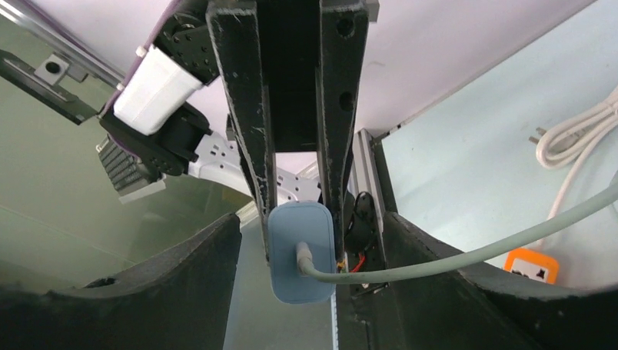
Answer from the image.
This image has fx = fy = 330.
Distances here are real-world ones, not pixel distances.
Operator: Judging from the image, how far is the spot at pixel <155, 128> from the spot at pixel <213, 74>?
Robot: 15.4 centimeters
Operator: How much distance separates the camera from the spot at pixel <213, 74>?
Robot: 28.7 centimeters
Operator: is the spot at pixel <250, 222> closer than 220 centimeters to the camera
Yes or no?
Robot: Yes
